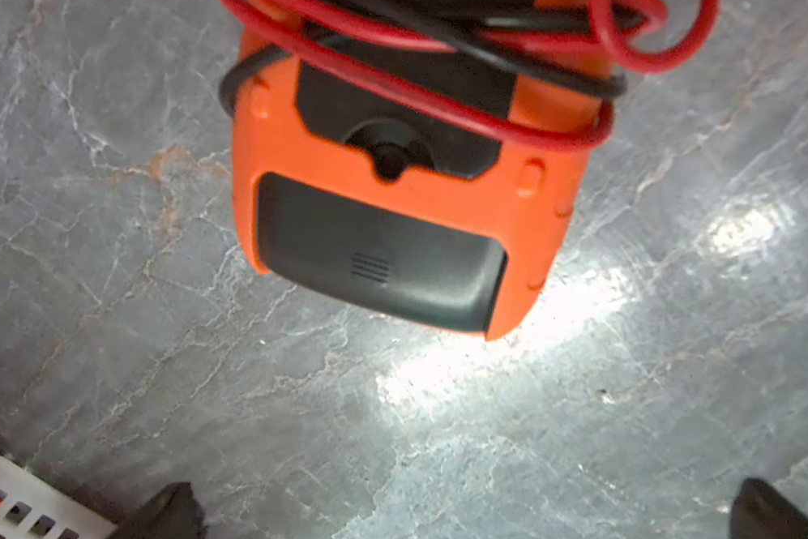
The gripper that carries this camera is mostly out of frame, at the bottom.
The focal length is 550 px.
1. How far should I advance the hand so its fingertips are level with the orange multimeter near [421, 66]? Answer in a sentence.
Depth-wise, along the approach, the orange multimeter near [421, 66] lies in front of the fingers by 37 mm.
2. How far above or below the gripper's pointing line is the orange multimeter near [421, 66] in the wrist camera image? Answer in a sentence.
Seen from the wrist camera, the orange multimeter near [421, 66] sits off the gripper axis vertically, at 64 mm up.
3. The gripper needs to line up with the orange multimeter near [421, 66]; what side-to-side move does that take? Answer in a sentence.
Compared with the fingertips, the orange multimeter near [421, 66] sits off to the side by 8 mm to the left.
